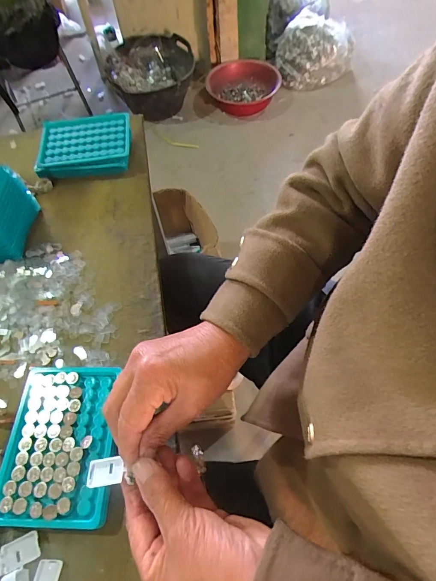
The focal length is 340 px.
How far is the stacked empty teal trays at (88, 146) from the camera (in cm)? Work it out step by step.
Opposite edges: (38, 151), (131, 143)
Actual size ≈ 13.7 cm
Apparent size = √((131 − 38)² + (151 − 143)²) = 93 px
Depth = focal length × actual size ÷ apparent size = 340 × 13.7 ÷ 93 = 50.1 cm
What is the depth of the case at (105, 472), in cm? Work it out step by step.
Opposite edges: (87, 471), (125, 471)
Actual size ≈ 2.9 cm
Apparent size = 125 − 87 = 38 px
Depth = focal length × actual size ÷ apparent size = 340 × 2.9 ÷ 38 = 25.9 cm
